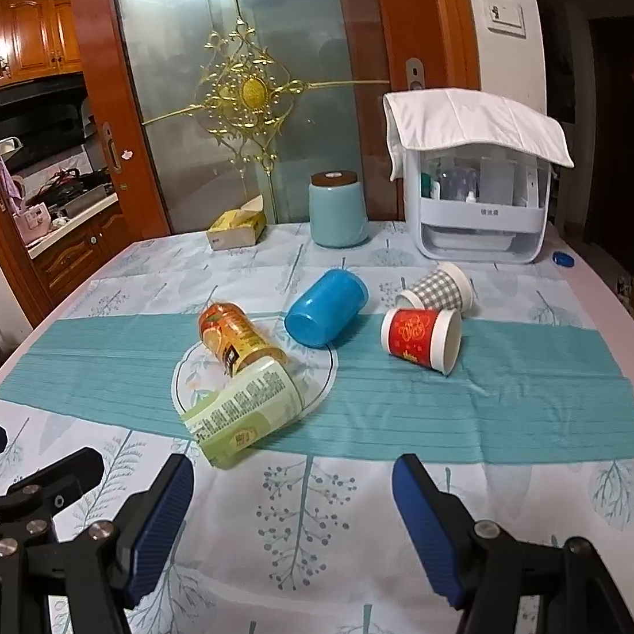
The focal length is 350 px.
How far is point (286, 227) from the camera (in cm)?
75.5
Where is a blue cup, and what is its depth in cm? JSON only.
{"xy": [318, 316], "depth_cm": 39.5}
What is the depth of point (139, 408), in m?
0.39
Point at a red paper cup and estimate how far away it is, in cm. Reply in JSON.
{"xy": [423, 337], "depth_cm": 33.9}
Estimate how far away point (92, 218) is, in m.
1.50
